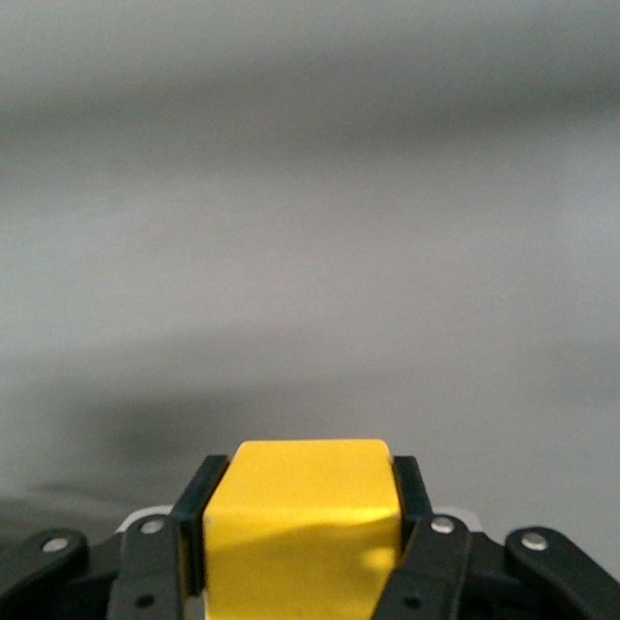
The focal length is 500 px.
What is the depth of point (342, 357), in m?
0.495
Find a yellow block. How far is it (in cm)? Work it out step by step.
Position in the image: (301, 517)
Endpoints: (204, 529), (399, 529)
Span in the image = 399 - 204 = 195 px
Actual span ≈ 4.4 cm
Distance from the camera = focal length * actual span / span in the image = 500 * 4.4 / 195 = 11.3 cm
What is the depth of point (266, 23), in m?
0.446
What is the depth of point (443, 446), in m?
0.501
